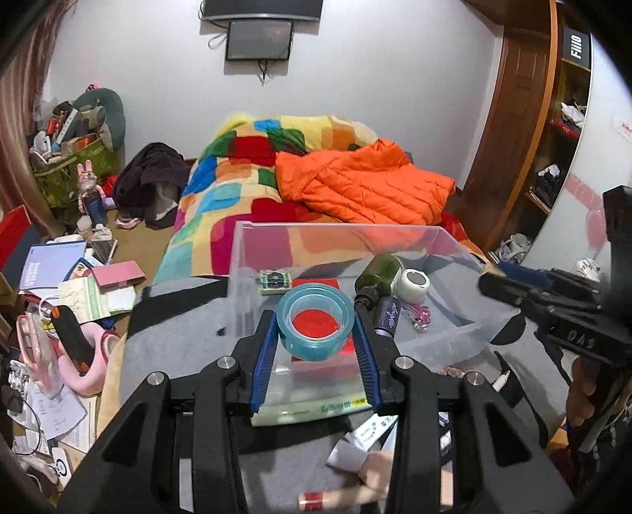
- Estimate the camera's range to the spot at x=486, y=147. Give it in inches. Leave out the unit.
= 69.2
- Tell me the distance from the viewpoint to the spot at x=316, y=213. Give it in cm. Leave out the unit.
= 55.0
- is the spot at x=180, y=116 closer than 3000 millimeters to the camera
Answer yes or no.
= yes
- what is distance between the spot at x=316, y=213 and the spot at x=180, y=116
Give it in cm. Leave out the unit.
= 142.5
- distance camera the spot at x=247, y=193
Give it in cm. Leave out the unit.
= 60.0
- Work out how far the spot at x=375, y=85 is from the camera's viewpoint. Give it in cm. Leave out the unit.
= 143.2
